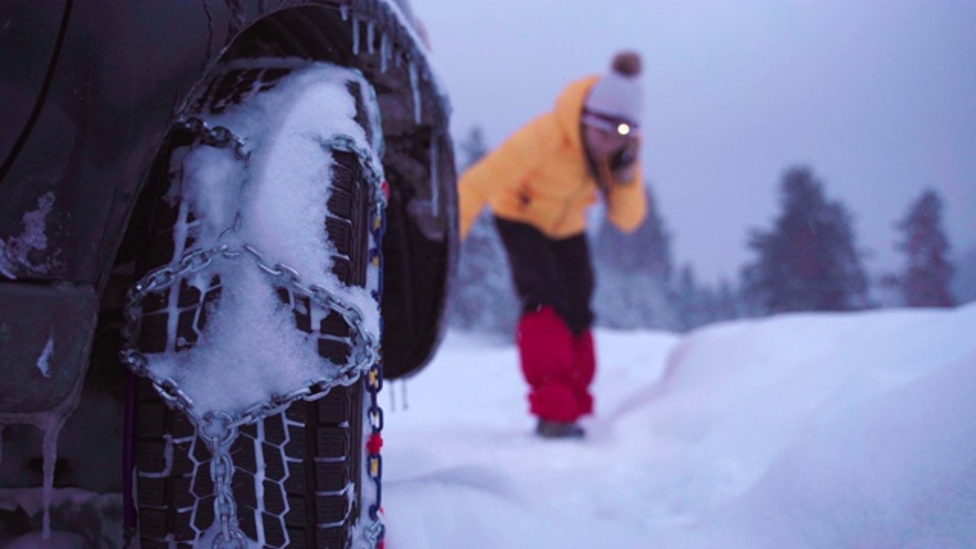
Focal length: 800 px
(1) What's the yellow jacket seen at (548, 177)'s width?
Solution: About 53 cm
